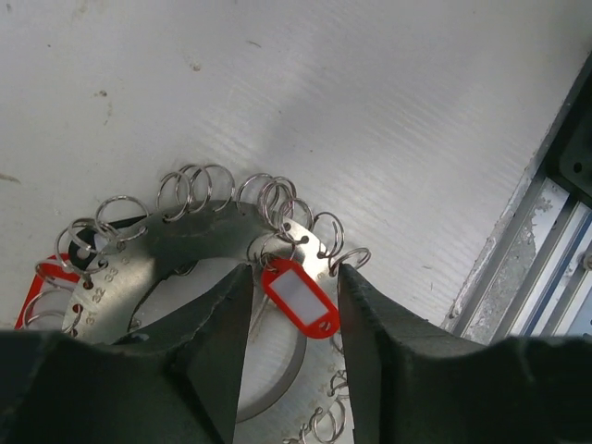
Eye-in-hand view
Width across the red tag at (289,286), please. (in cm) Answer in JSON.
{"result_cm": 2.1}
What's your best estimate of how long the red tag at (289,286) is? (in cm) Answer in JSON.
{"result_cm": 4.9}
